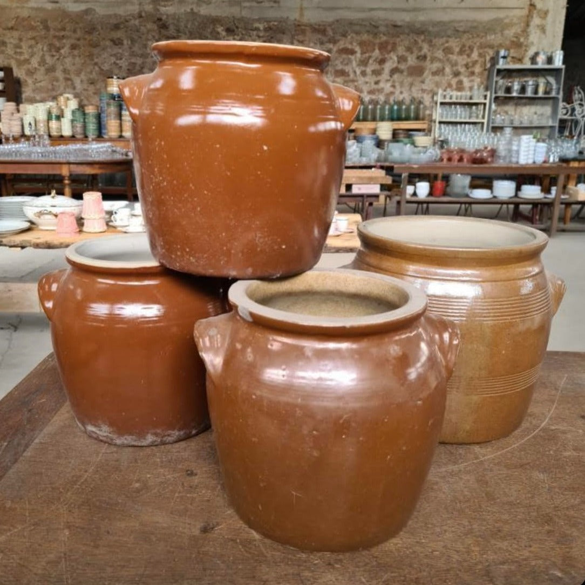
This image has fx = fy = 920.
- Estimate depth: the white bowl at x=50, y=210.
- Roughly 399.4 centimeters.
